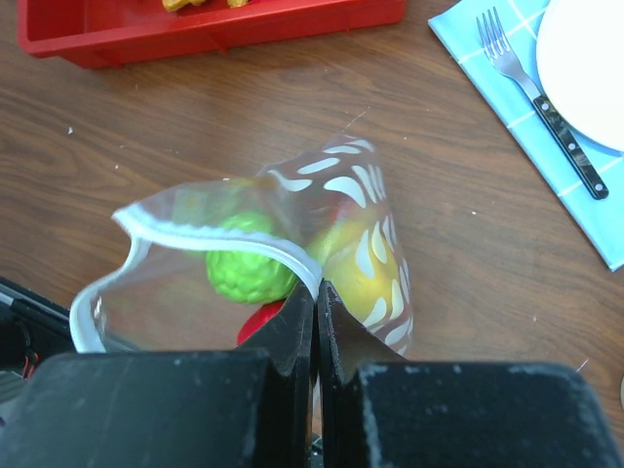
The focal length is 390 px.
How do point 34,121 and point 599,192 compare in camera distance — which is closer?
point 599,192

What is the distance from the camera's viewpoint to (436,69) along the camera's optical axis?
0.404 meters

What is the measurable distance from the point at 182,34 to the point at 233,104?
89 mm

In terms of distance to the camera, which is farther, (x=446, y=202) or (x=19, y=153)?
(x=19, y=153)

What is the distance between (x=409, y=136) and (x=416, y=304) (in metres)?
0.179

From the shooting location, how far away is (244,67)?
450 mm

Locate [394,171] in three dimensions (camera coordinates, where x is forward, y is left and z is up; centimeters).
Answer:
(41.1, -8.0, 7.4)

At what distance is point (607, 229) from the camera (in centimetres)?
36.1

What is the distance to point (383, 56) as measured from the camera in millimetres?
416

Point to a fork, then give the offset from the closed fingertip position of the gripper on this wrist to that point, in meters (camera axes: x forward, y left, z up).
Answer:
(536, 102), offset (0.222, -0.214, 0.152)

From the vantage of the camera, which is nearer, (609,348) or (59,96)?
(609,348)

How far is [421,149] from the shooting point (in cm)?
40.5

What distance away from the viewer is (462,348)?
39.1 cm

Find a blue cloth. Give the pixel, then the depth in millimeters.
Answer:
(497, 88), 385 millimeters

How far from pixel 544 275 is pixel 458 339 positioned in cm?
10.6

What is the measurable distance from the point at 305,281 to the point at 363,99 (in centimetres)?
33.3

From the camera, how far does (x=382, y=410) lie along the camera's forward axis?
0.031 metres

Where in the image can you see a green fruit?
[249,279]

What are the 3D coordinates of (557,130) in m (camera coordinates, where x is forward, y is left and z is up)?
(0.368, -0.230, 0.107)

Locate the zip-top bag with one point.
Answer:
[362, 195]

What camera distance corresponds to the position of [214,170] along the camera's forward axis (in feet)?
1.489
